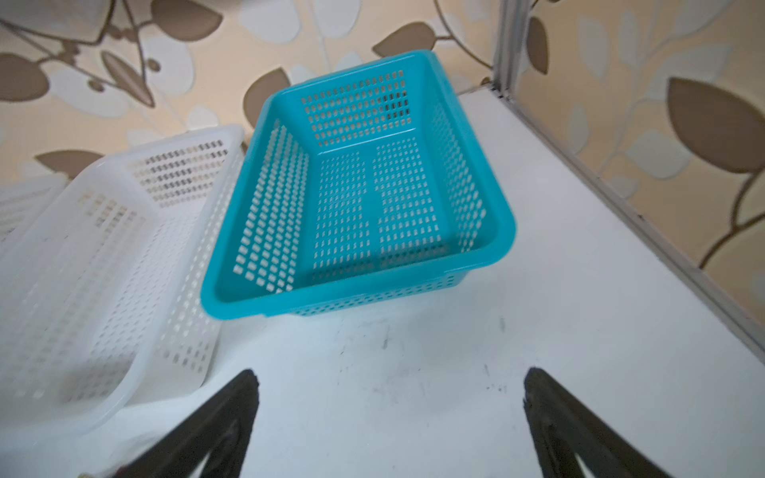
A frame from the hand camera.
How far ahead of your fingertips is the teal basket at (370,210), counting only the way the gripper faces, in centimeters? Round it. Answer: About 29 cm, forward only.
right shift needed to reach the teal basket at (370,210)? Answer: no
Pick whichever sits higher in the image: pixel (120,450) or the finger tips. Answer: In the image, the finger tips appear higher than pixel (120,450).
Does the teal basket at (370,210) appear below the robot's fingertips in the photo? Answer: No.
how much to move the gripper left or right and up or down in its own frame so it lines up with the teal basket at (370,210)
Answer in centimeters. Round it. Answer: Move the gripper 3 cm to the left and 6 cm down.
